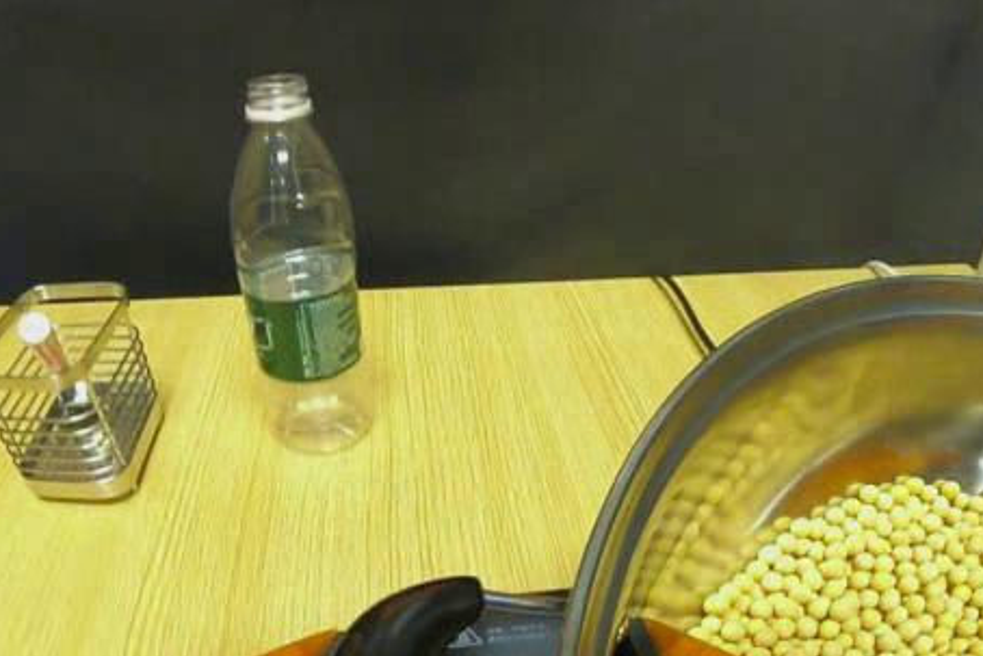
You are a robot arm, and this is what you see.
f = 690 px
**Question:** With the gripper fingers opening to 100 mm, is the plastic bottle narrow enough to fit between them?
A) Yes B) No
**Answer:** A) Yes

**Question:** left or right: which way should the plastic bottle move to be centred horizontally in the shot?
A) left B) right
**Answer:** B) right

